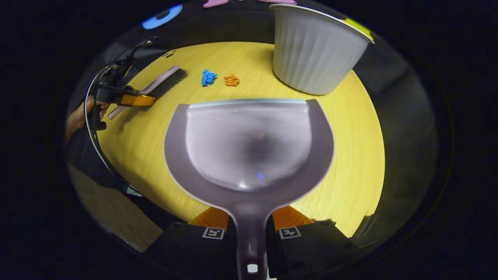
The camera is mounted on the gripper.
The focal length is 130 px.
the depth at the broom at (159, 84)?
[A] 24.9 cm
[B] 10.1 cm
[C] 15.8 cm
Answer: [A]
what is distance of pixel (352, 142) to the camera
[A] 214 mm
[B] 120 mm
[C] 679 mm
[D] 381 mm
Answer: [A]
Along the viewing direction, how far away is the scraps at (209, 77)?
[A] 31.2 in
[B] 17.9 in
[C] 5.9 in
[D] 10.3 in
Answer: [D]
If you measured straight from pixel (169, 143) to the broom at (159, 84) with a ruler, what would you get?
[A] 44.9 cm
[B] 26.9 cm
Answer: [B]
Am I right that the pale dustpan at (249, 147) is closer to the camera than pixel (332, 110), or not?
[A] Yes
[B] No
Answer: [A]
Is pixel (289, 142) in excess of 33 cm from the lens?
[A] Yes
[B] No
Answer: [B]
